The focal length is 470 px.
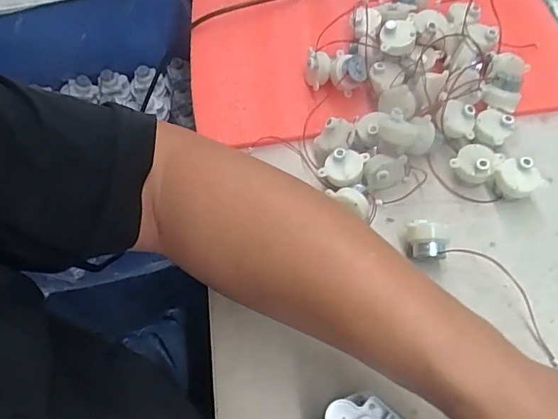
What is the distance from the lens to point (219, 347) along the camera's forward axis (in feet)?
1.096

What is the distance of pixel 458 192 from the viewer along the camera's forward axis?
0.398 meters

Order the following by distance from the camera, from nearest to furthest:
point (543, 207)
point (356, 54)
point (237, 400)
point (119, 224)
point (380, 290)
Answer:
point (380, 290) < point (119, 224) < point (237, 400) < point (543, 207) < point (356, 54)

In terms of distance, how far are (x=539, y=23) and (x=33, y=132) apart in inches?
17.43

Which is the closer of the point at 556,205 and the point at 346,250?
the point at 346,250

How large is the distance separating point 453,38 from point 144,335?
43.5 cm

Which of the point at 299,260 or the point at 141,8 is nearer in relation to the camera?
the point at 299,260

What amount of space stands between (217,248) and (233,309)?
0.076 m

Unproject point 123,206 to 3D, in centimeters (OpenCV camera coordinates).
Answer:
(-8.6, -0.2, 26.0)

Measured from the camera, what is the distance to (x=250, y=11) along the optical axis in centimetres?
51.0

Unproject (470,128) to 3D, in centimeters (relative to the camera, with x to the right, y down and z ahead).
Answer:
(16.5, -7.0, 40.3)

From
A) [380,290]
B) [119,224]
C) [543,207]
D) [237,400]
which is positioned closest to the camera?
[380,290]

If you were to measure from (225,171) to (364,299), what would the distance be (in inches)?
4.38

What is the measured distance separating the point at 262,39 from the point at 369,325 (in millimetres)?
359

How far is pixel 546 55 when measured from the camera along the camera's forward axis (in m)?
0.447

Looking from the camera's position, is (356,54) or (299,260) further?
(356,54)

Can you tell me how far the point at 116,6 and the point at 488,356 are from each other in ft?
2.987

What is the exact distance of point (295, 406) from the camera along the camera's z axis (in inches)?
12.63

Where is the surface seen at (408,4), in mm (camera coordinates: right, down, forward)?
(130, -206, 469)

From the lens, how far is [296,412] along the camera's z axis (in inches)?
12.58

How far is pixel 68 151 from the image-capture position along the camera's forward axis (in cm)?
23.9

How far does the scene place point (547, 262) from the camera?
1.183ft

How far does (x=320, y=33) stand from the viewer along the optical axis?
0.481 metres
